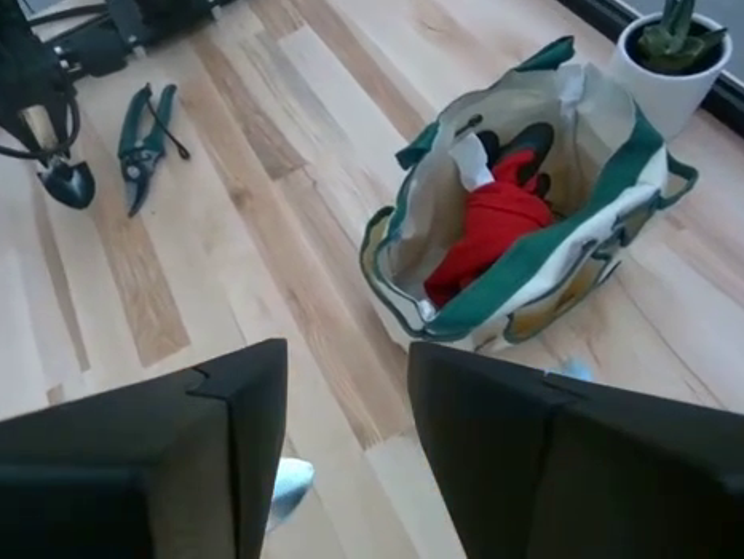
I'd like the distance from the camera to the blade seen at (64, 179). [cm] Answer in JSON. -> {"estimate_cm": 46.8}
Does the blade seen at (64, 179) measure wider than 8 cm across? Answer in JSON. -> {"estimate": false}
